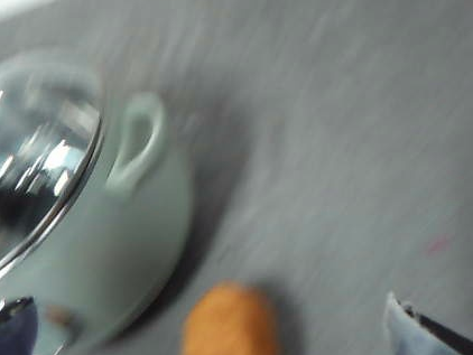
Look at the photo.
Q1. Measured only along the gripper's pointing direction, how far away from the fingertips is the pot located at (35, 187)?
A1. 31.3 cm.

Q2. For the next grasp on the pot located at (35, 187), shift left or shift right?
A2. Looks like left.

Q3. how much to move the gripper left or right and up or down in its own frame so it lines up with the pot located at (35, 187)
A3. It's 16.5 cm left and 6.9 cm down.

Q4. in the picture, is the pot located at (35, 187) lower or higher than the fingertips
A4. The pot located at (35, 187) is higher in the picture.

